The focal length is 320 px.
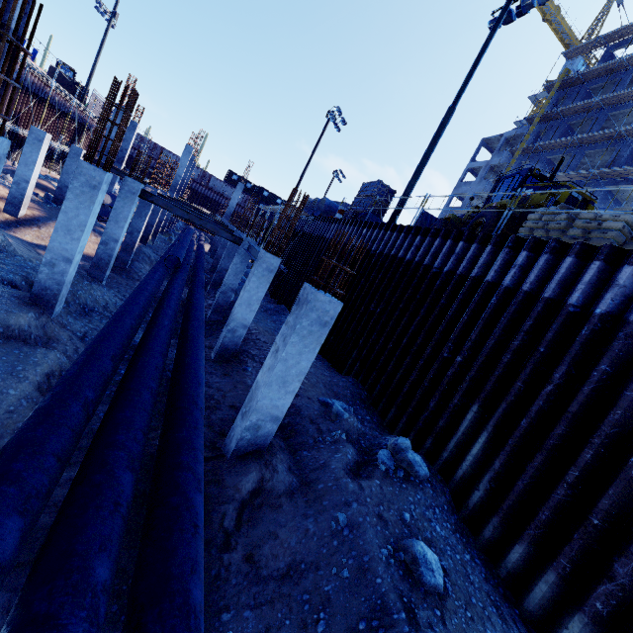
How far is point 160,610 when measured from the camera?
8.98 ft

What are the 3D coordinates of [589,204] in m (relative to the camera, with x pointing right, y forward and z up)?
(8.76, 10.14, 3.60)

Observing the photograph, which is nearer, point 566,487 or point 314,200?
point 566,487

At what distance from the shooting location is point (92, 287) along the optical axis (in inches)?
475

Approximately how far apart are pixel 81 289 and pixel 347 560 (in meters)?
12.2

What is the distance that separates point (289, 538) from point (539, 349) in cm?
570

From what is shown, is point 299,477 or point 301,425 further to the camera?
point 301,425

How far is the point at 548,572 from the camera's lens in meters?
4.92

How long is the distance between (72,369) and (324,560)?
4889 millimetres

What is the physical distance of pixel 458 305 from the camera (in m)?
8.36

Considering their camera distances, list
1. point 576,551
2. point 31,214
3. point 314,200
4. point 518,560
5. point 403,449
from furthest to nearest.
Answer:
point 314,200 → point 31,214 → point 403,449 → point 518,560 → point 576,551

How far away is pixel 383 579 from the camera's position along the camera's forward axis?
170 inches

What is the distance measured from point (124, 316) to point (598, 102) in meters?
46.3

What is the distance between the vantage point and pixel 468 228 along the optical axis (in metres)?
12.3

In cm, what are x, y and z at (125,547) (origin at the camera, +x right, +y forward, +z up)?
(-272, 450, -328)

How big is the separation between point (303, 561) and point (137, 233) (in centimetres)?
1777

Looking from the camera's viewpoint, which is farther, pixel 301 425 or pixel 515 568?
pixel 301 425

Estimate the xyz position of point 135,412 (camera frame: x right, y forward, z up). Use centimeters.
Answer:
(-273, 477, -145)

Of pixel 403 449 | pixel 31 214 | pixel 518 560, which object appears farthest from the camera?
pixel 31 214

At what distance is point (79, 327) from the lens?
31.2 ft

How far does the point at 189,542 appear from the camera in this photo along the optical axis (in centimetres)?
338

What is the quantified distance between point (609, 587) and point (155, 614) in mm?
5750

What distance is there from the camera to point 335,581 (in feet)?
14.3
